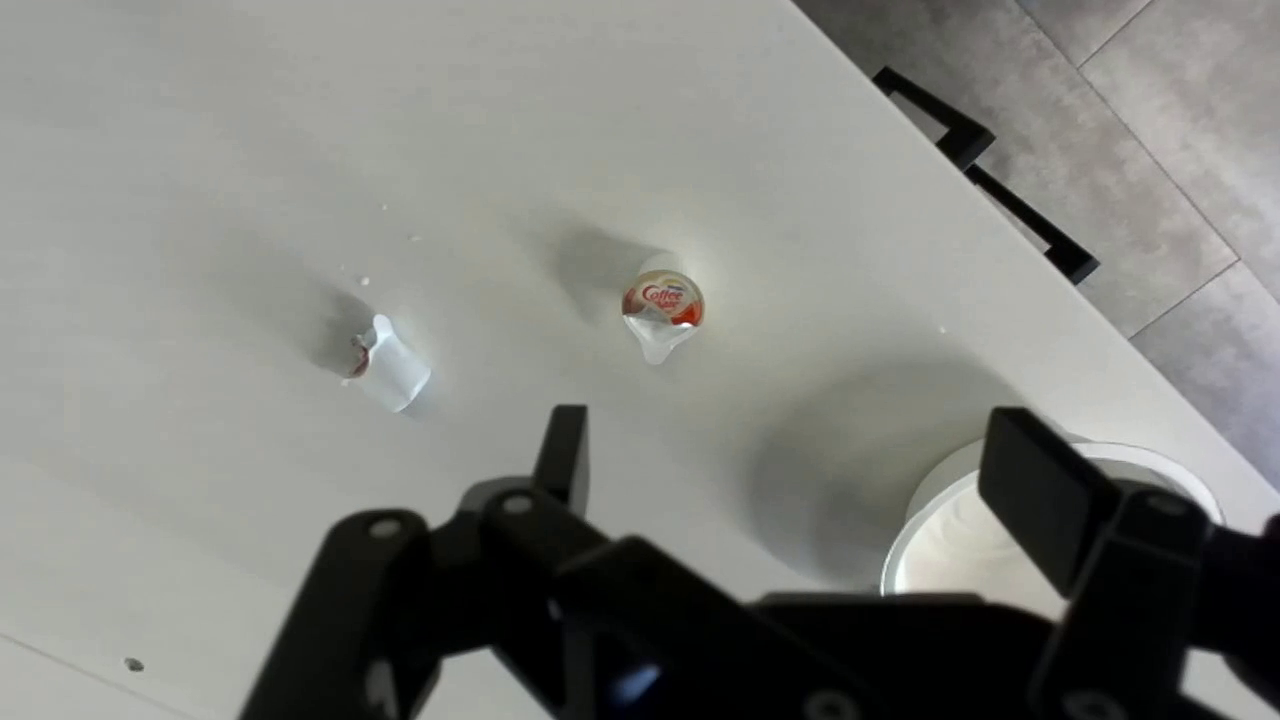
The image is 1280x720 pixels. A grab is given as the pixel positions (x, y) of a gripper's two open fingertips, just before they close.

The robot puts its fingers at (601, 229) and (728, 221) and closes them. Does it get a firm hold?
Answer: No

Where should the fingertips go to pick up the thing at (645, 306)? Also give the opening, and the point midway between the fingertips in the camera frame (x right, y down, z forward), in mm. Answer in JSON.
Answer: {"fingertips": [[603, 295], [723, 297]], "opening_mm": 55, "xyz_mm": [9, -30, 331]}

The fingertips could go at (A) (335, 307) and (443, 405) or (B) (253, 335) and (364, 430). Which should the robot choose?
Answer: A

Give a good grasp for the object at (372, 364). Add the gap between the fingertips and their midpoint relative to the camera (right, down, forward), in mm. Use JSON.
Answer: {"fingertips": [[335, 326], [444, 390]], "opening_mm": 59, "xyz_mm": [-123, -2, 357]}

